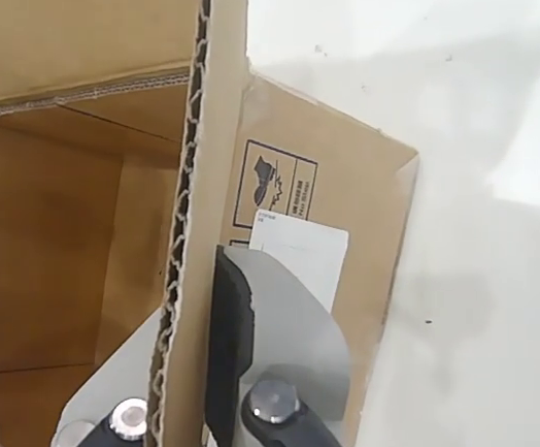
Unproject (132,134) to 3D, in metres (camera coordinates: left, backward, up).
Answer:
(0.087, -0.305, 0.055)

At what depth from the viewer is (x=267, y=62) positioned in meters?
0.39

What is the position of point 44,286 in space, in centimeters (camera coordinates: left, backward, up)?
(18.1, -37.2, -4.8)

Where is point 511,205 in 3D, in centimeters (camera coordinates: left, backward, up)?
(-12.5, -27.3, 0.9)

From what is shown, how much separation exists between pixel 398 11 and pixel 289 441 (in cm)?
30.8

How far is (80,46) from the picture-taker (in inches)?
7.99

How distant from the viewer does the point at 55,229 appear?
0.37m

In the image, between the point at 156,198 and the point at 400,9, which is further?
the point at 156,198

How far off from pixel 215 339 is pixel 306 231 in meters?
0.10

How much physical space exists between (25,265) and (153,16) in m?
0.26

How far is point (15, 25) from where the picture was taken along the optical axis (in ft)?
0.67

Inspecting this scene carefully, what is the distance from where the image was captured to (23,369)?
0.36 meters

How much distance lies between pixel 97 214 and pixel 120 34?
0.24m

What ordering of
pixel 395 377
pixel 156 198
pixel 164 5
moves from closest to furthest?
pixel 164 5, pixel 395 377, pixel 156 198

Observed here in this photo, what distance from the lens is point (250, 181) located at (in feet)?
0.53

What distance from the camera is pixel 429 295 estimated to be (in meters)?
0.29

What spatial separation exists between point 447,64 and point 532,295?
13.8cm

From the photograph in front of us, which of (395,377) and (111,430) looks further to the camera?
(395,377)

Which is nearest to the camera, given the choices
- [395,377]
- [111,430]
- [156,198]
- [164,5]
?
[111,430]

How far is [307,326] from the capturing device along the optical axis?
0.330 feet

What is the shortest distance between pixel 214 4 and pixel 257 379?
6.9 centimetres

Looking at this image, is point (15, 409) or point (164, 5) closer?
point (164, 5)

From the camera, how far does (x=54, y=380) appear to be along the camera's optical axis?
1.180 feet
